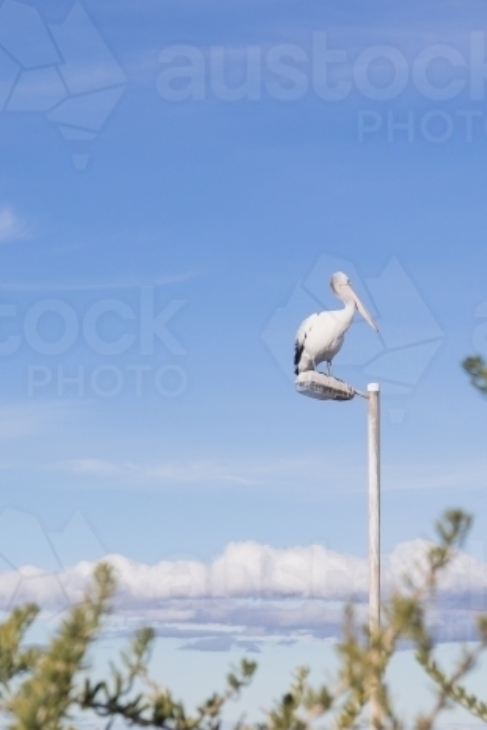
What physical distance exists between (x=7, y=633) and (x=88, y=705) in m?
0.23

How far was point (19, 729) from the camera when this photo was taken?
285cm

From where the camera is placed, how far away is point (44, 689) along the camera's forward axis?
2.88 m

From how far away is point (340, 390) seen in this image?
12007 millimetres

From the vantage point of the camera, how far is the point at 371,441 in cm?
1161

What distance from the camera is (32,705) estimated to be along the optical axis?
9.33 ft

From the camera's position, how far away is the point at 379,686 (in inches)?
125

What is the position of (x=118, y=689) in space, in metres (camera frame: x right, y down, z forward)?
(-0.27, 0.70, 3.36)

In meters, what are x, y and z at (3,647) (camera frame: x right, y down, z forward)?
(-0.50, 0.59, 3.26)

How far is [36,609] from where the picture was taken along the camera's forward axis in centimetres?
337

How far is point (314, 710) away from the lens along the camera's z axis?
3.18m

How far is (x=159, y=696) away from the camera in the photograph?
349cm

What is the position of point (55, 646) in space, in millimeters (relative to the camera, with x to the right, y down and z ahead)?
(-358, 536, 2991)
